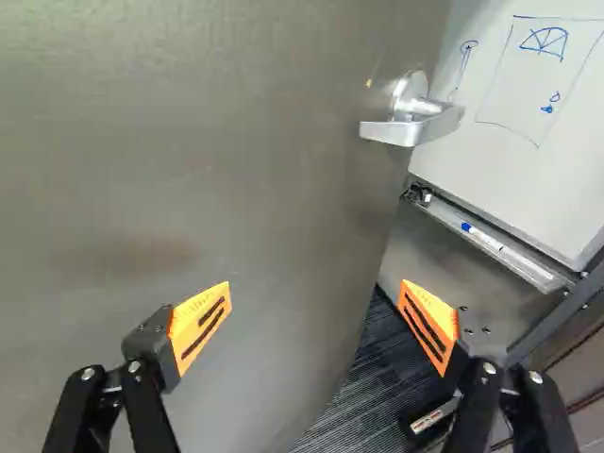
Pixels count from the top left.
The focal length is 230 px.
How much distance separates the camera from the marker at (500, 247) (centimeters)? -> About 58.9 centimeters.
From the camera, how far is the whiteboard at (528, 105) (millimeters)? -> About 481 millimeters.
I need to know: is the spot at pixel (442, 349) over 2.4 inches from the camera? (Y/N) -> Y.
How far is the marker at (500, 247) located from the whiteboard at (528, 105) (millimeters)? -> About 340 millimeters.
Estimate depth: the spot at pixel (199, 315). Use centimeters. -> About 14.2 centimeters.
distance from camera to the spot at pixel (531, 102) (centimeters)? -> About 47.6 centimeters.
